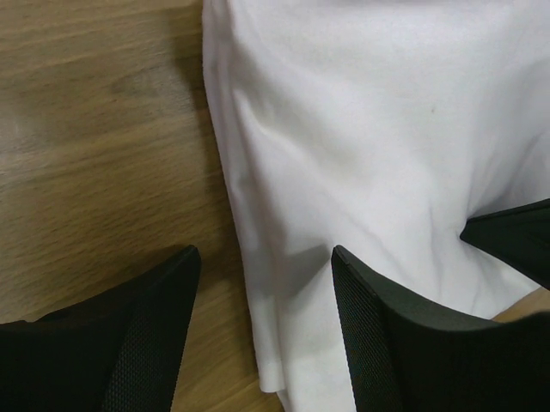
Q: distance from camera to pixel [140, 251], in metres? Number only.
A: 0.141
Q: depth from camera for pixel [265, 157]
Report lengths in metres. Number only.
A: 0.132
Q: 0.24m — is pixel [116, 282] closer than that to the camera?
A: yes
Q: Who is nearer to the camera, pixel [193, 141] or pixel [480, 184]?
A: pixel [193, 141]
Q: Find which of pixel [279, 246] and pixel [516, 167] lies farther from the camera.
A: pixel [516, 167]
